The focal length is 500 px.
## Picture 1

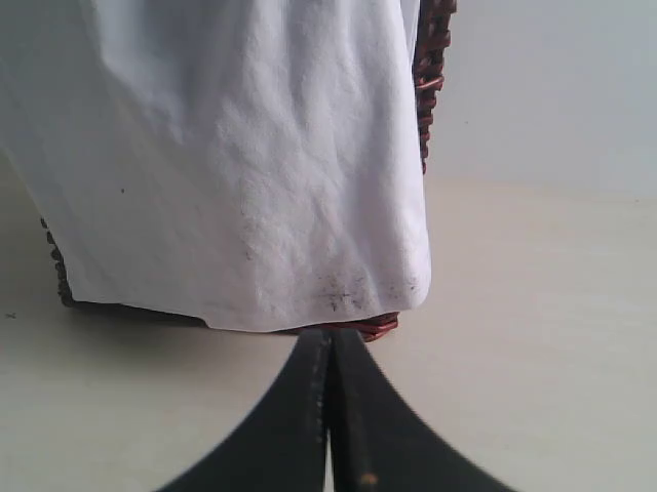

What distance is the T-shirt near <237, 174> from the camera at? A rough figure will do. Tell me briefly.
About 10in from the camera.
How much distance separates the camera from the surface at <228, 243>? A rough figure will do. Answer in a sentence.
It's about 11in away.
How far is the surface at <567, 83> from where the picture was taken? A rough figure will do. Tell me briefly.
24in.
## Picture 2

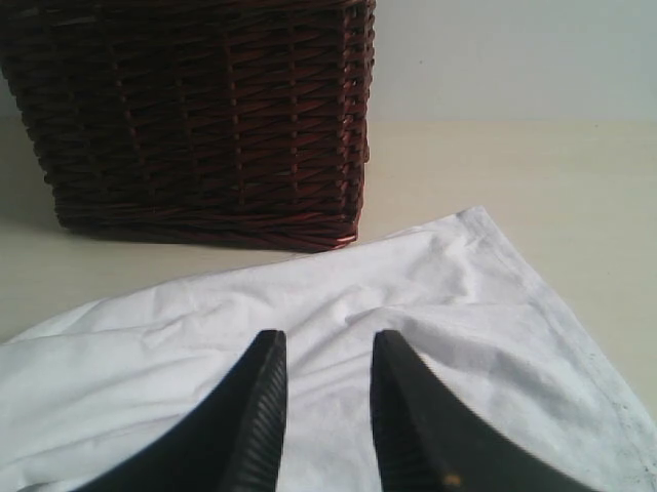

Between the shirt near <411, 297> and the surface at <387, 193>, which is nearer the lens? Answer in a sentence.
The shirt near <411, 297> is the nearer one.
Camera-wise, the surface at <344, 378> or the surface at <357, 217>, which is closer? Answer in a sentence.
The surface at <344, 378> is closer to the camera.
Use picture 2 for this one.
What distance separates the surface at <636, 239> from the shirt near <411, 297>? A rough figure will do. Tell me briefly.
9in
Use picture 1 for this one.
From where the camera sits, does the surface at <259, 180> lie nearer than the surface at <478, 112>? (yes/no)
Yes.
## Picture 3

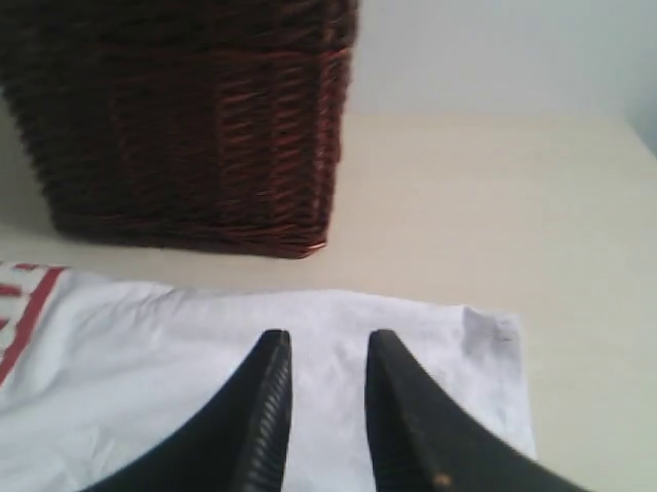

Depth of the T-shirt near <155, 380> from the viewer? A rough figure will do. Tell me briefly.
Somewhere near 16in.
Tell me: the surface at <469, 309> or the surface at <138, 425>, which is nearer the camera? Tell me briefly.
The surface at <138, 425>, it seems.
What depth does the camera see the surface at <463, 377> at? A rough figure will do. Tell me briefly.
Estimated at 16in.
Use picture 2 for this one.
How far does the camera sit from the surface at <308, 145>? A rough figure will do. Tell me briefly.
15in.
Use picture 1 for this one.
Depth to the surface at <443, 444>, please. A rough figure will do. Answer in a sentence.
I'd say 3in.
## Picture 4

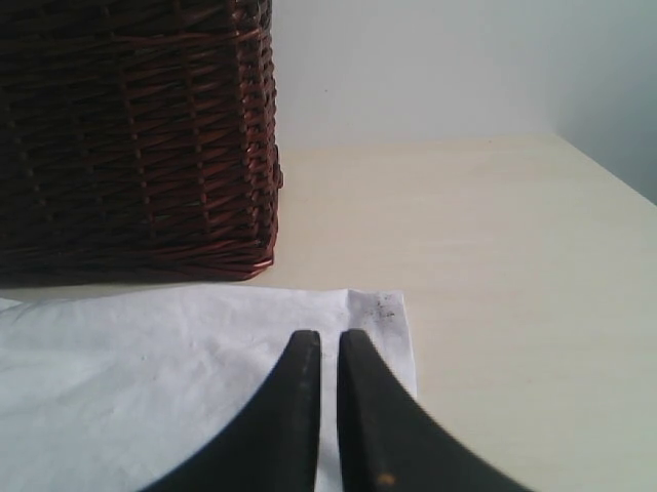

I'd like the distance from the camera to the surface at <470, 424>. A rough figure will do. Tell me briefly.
13in.
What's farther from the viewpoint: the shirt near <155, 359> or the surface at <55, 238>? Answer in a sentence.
I think the surface at <55, 238>.
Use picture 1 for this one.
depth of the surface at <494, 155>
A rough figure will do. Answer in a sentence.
It's 27in away.
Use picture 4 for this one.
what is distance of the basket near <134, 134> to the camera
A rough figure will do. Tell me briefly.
Somewhere near 15in.
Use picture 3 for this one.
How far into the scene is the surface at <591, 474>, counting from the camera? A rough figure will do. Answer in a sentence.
The depth is 14in.
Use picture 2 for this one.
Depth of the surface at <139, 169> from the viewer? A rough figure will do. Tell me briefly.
About 17in from the camera.
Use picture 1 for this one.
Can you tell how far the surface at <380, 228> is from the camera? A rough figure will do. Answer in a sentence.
It's roughly 11in from the lens.
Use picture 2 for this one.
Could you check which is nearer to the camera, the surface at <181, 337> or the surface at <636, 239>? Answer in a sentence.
That would be the surface at <181, 337>.
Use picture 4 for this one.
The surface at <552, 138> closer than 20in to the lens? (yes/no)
No.
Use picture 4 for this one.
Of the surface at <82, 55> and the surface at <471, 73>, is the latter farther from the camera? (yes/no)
Yes.
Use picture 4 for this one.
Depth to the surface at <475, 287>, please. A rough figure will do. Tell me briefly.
Depth: 17in.
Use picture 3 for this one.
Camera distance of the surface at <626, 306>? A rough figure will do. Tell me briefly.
Estimated at 18in.
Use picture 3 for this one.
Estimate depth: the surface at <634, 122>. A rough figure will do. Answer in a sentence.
That's 28in.
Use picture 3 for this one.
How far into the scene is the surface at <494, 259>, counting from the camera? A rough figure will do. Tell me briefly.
Roughly 20in from the viewpoint.
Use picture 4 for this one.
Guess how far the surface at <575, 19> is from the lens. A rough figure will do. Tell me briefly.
Depth: 25in.
